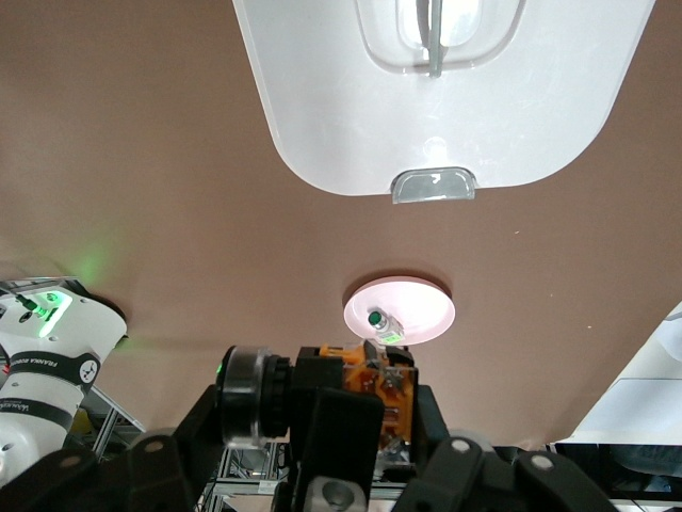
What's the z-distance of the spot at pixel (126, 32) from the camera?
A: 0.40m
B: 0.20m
A
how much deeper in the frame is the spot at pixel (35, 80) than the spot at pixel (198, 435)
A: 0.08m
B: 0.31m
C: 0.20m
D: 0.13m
B
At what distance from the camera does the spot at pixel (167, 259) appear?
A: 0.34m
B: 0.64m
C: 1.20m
B
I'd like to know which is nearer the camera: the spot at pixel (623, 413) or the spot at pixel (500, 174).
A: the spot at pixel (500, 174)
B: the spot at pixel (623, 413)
A
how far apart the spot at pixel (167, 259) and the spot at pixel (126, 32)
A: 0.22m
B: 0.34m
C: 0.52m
B
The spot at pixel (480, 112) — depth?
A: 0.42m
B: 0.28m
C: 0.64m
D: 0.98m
B
